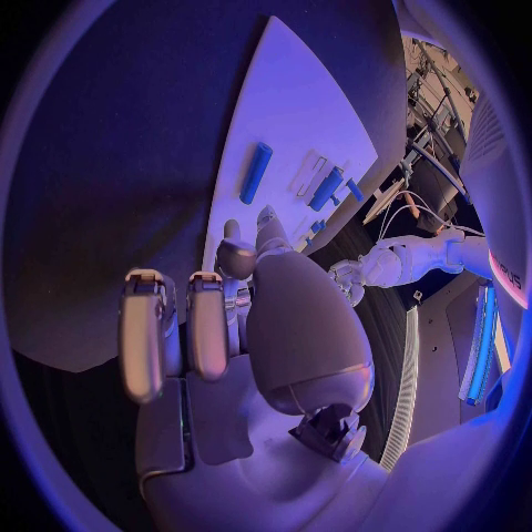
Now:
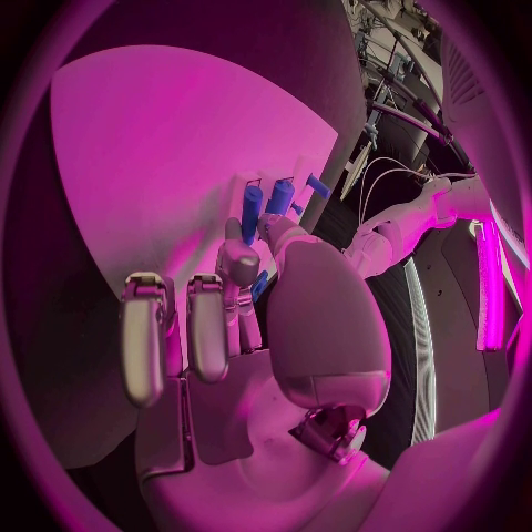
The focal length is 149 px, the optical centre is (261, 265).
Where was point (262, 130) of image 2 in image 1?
[335, 128]
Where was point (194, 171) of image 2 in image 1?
[297, 131]
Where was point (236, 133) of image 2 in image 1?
[323, 123]
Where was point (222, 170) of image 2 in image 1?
[308, 140]
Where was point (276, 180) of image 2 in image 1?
[334, 165]
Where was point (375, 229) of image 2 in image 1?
[391, 248]
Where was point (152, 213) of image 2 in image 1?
[268, 138]
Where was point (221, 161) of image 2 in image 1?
[310, 134]
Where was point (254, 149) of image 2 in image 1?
[327, 138]
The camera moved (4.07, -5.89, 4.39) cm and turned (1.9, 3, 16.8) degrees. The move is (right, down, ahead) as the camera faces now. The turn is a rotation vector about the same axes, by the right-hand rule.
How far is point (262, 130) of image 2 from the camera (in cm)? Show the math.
Same point in image 1: (335, 128)
Lens distortion: too large to triangulate
Estimated depth: about 10.6 cm
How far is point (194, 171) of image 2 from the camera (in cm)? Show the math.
Same point in image 1: (297, 131)
Lens distortion: too large to triangulate
Estimated depth: about 8.3 cm
